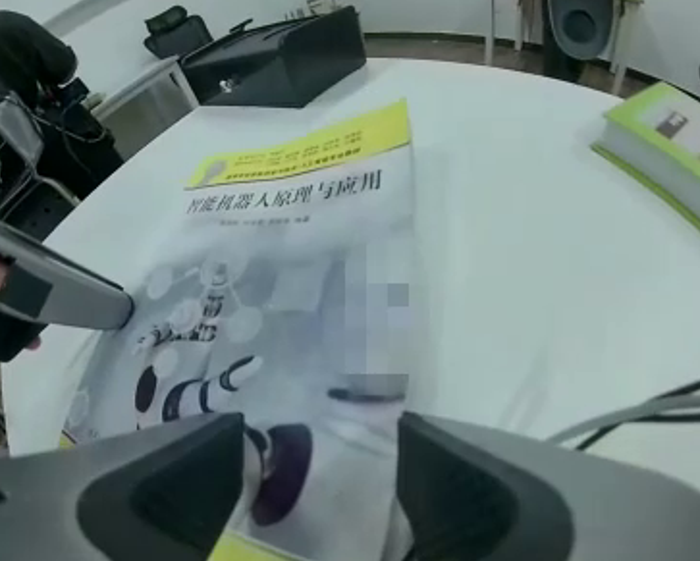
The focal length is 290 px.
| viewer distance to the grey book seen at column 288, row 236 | 6in |
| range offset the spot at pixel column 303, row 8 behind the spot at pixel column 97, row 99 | 49in |
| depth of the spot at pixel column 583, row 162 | 7in |
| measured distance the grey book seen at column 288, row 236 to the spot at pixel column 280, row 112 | 9in |
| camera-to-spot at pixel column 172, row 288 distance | 6in |
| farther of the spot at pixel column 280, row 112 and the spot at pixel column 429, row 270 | the spot at pixel column 280, row 112 |
